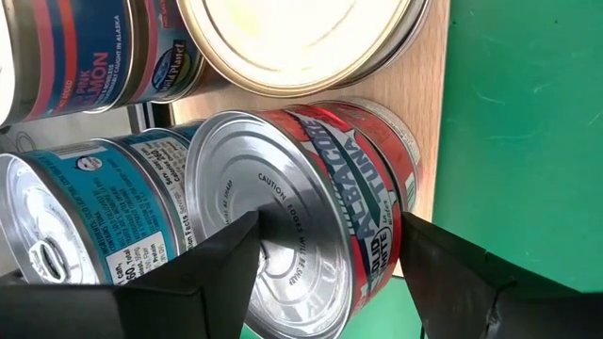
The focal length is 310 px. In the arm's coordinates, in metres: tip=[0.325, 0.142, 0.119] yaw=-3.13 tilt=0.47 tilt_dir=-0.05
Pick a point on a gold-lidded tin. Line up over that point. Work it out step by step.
Gold-lidded tin: pixel (293, 38)
Where the gripper would land: (332, 224)
Offset right in the picture ≈ -0.013 m
Offset up in the picture ≈ 0.063 m
Picture right, in the arm's axes = (cos(yaw), sin(yaw)) = (cos(-3.13), sin(-3.13)) = (-1.000, -0.012)
Picture up, in the arm's axes = (-sin(yaw), cos(yaw)) = (0.012, -1.000)
Move = offset right × picture right + offset up × picture up = -0.013 × (-1.000, -0.012) + 0.063 × (0.012, -1.000) = (0.014, -0.063) m
New position = tip + move = (0.325, 0.142) + (0.014, -0.063) = (0.339, 0.079) m
Distance to move = √(0.014² + (-0.063)²) = 0.065 m
Lined up before the move (within 0.02 m)? 0.065 ≥ 0.02, so no
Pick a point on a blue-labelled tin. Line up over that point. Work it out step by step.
Blue-labelled tin: pixel (104, 217)
Where the gripper would land: (332, 224)
Offset right in the picture ≈ -0.076 m
Offset up in the picture ≈ 0.002 m
Picture right, in the arm's axes = (cos(yaw), sin(yaw)) = (cos(-3.13), sin(-3.13)) = (-1.000, -0.012)
Picture up, in the arm's axes = (-sin(yaw), cos(yaw)) = (0.012, -1.000)
Move = offset right × picture right + offset up × picture up = -0.076 × (-1.000, -0.012) + 0.002 × (0.012, -1.000) = (0.076, -0.001) m
New position = tip + move = (0.325, 0.142) + (0.076, -0.001) = (0.401, 0.141) m
Distance to move = √(0.076² + (-0.001)²) = 0.076 m
Lined up before the move (within 0.02 m)? 0.076 ≥ 0.02, so no
